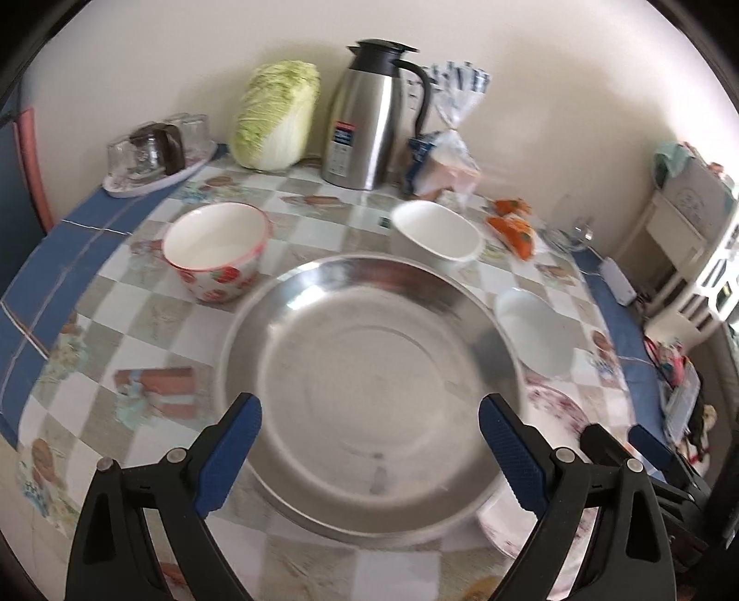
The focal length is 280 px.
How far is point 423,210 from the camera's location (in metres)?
0.35

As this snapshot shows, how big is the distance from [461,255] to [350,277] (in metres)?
0.16

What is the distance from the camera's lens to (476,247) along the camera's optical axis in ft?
1.03

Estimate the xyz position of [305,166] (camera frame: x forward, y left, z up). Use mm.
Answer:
(492, 125, 298)

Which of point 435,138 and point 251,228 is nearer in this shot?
point 251,228

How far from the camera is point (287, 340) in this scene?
223 mm

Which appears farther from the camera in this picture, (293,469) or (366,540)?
(293,469)

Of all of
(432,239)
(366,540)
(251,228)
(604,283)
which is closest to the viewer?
(366,540)

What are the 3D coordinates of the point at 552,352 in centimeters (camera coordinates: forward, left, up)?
(27.5, -21.1, -4.0)

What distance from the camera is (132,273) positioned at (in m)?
0.26

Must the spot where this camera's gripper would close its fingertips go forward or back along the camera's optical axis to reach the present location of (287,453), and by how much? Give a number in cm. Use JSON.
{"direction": "forward", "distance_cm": 4.0}

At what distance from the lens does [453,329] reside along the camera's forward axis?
25.5 cm

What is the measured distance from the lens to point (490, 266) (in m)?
0.40

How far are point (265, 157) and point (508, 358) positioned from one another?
0.47 meters

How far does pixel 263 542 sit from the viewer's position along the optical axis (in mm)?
145

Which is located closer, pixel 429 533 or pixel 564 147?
pixel 429 533

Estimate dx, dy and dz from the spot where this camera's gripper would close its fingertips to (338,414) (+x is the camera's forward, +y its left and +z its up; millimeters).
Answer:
(66, 21, -35)

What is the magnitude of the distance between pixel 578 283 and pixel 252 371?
0.57 m

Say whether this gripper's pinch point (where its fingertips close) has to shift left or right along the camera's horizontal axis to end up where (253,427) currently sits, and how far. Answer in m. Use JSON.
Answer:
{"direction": "left", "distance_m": 0.043}

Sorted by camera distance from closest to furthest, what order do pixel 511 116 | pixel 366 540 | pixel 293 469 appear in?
pixel 366 540, pixel 293 469, pixel 511 116

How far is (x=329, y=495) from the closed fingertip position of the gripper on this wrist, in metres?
0.09

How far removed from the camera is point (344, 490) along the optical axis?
163mm

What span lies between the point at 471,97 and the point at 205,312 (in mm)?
477

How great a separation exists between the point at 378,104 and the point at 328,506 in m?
0.50

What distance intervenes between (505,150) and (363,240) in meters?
0.41

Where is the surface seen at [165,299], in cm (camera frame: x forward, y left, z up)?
(25.1, 22.1, 1.9)

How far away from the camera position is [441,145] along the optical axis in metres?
0.39
